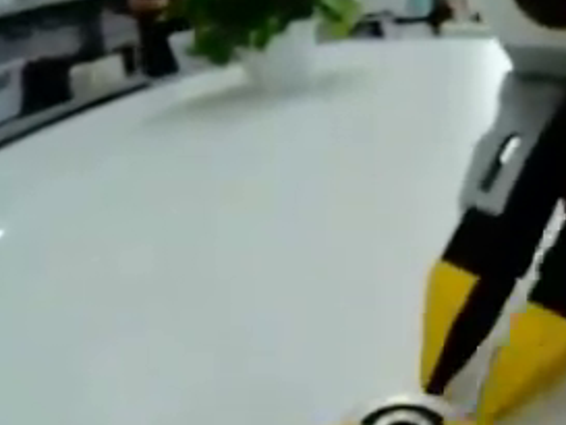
Question: From where the camera stands, is the spot at (110, 392) or the spot at (125, 52) closer?
Answer: the spot at (110, 392)

Question: From where the camera stands, is the spot at (533, 272) or the spot at (475, 208) closer?
Answer: the spot at (475, 208)

Question: From where the camera stands, is the spot at (272, 353) or the spot at (415, 421) closer?
Answer: the spot at (415, 421)

Question: Given 100 mm, is the spot at (341, 262) nearer the camera than that? Yes or no?
Answer: no

Question: Quick check: how far is the spot at (475, 208) from the spot at (272, 353)?
Answer: 106 mm

